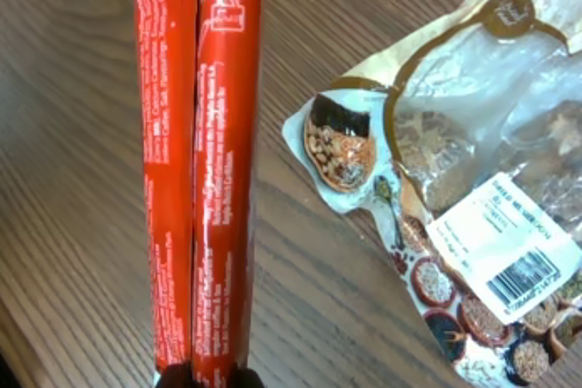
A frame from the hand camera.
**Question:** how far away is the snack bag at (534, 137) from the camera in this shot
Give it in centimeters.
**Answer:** About 21.7 cm.

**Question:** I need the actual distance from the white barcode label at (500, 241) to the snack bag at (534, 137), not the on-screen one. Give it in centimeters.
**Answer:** Close to 4.6 cm.

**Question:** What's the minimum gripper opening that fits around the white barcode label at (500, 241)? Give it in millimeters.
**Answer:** My estimate is 46 mm.

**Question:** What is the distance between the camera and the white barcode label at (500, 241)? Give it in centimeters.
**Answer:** It's roughly 20.9 cm from the lens.

